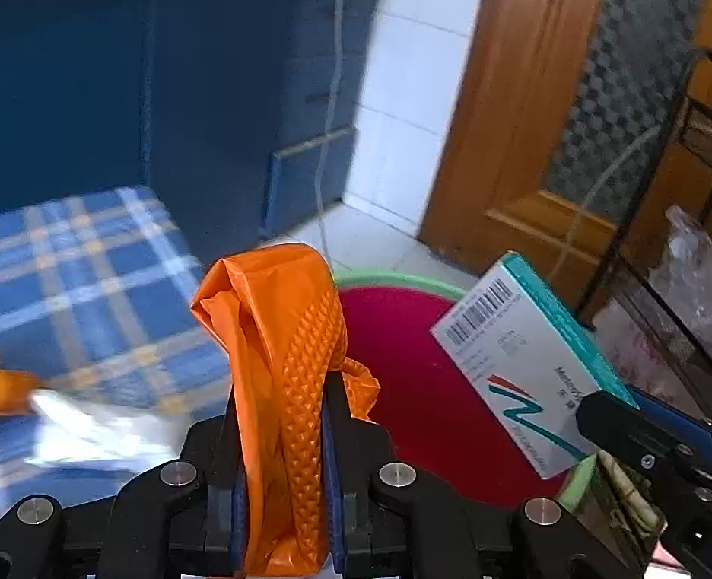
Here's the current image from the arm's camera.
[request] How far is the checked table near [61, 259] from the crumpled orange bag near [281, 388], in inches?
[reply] 10.5 inches.
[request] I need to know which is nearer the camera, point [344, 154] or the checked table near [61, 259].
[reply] The checked table near [61, 259].
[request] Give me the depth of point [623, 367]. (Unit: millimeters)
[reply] 554 millimeters.
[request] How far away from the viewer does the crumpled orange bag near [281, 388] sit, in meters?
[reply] 0.099 meters.
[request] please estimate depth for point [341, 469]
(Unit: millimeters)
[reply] 81 millimeters.
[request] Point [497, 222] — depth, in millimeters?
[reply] 1237 millimeters.
